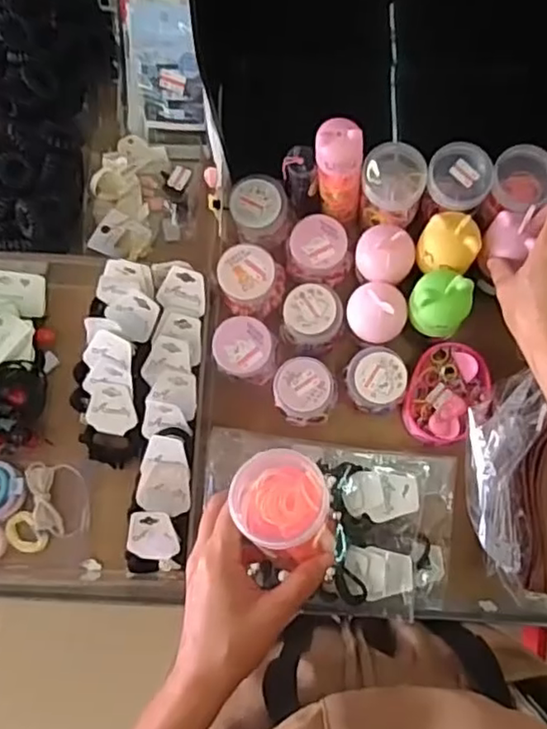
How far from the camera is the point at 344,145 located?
0.50m

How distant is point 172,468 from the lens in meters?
0.57

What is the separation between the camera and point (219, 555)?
382 millimetres

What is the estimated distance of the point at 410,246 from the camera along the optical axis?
567mm

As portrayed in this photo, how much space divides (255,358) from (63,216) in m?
0.21

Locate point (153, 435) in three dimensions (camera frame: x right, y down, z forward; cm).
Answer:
(-10.7, 6.5, 57.2)

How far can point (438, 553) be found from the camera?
0.56 m

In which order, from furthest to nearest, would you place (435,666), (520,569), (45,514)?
(45,514)
(520,569)
(435,666)

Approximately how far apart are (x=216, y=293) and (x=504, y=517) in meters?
0.33

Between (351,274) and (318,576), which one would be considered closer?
(318,576)

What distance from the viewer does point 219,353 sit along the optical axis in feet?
1.86

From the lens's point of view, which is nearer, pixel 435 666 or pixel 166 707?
pixel 166 707

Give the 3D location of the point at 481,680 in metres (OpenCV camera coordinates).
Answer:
(0.147, 0.225, 0.416)

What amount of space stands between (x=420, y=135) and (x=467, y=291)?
0.656 ft

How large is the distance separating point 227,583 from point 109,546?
256 mm

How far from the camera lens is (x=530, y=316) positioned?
456 mm

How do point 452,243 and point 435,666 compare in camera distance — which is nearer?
point 435,666

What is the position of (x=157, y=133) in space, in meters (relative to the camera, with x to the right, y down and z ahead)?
(-0.113, -0.228, 0.653)

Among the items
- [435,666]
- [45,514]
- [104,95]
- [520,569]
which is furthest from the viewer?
[104,95]

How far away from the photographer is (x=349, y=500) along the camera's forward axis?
54.4cm

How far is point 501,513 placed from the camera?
0.52m

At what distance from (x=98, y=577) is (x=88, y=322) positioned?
0.24 m

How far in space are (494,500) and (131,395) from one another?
0.34m
